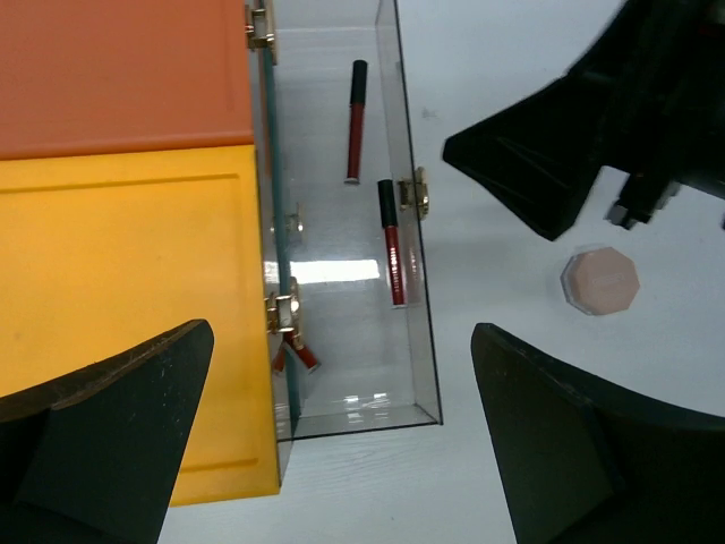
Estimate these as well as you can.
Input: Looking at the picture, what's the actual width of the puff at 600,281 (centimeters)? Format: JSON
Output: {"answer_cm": 6.9}
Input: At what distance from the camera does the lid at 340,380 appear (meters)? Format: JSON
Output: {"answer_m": 0.430}
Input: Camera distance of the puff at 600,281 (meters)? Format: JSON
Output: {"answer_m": 0.427}
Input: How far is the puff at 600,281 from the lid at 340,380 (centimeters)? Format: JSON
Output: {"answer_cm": 27.0}
